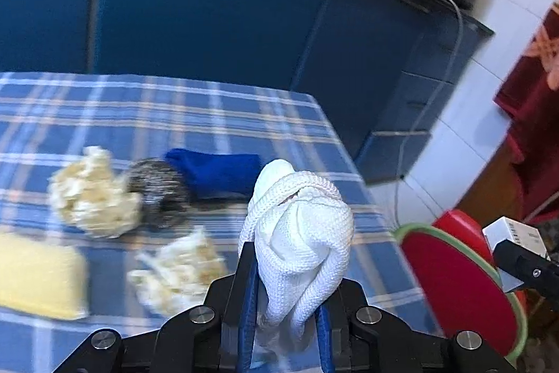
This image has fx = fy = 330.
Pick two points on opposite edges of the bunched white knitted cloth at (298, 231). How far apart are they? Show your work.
Real span: about 5.4 cm
Endpoints: (273, 326), (314, 173)
Span in the image = sqrt((314 - 273)^2 + (326 - 173)^2) = 158 px
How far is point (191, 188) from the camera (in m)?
0.252
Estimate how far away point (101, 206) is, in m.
0.194
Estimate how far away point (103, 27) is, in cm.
47.1
